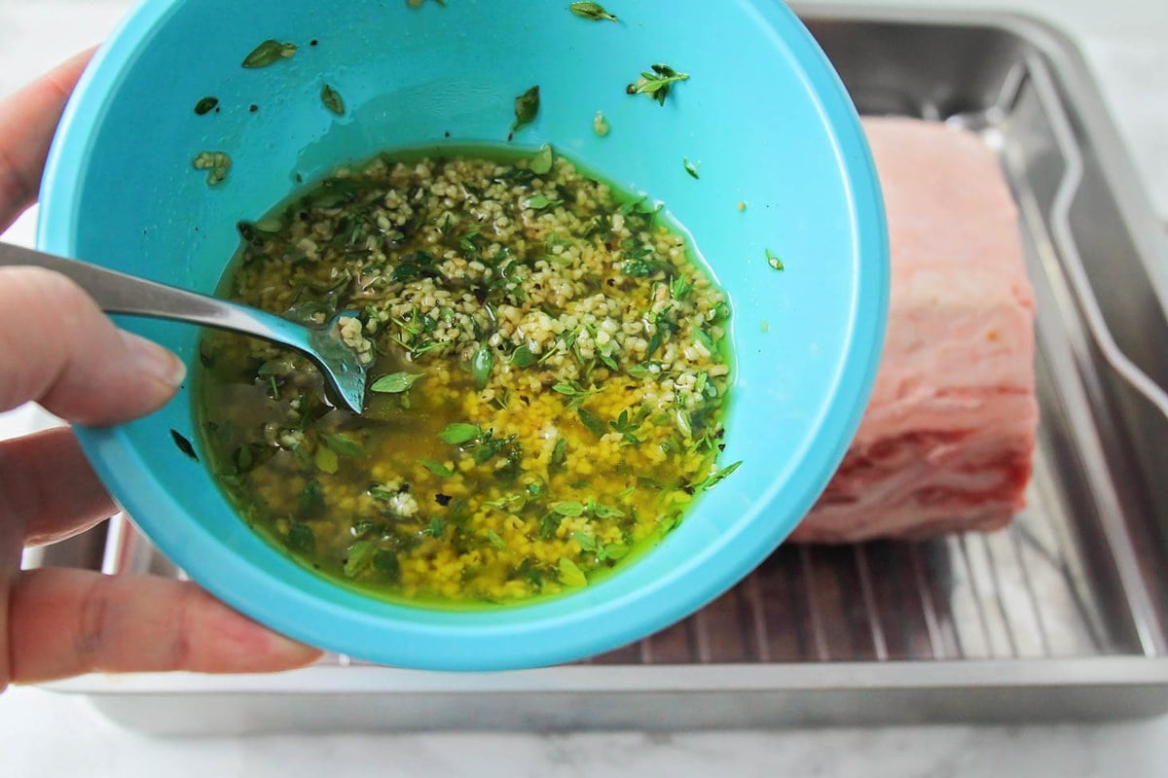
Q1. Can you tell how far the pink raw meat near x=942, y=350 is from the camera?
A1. 514 mm.

